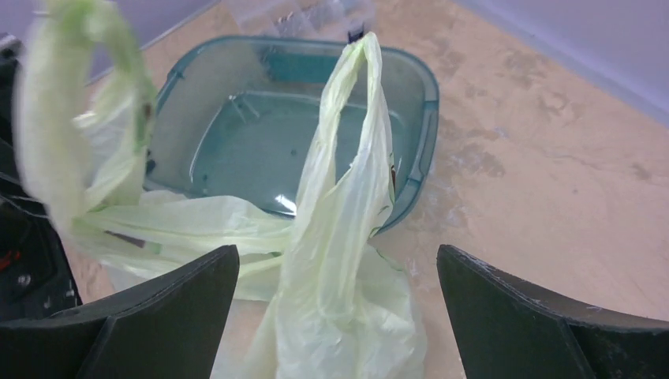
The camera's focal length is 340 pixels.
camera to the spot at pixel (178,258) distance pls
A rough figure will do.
22 cm

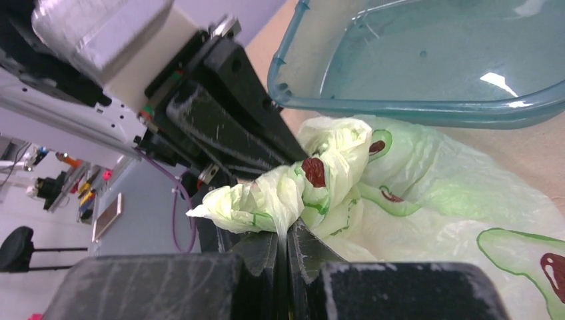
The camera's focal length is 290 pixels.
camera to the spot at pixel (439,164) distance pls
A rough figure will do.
26 cm

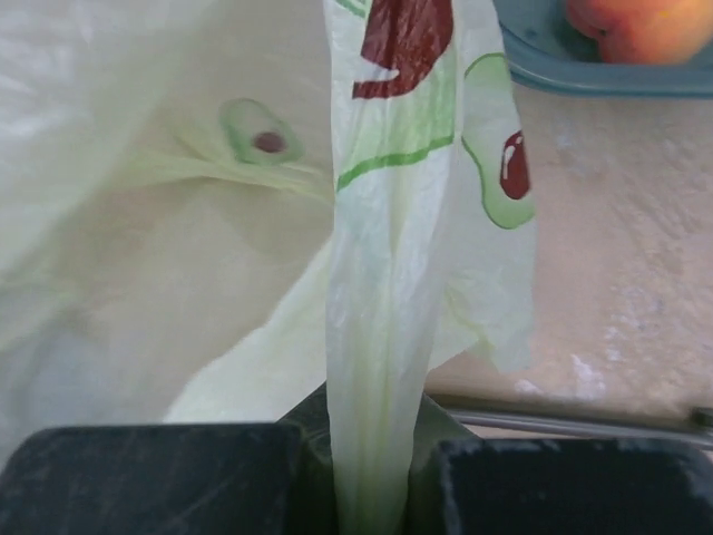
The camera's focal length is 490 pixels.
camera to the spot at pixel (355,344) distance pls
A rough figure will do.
9 cm

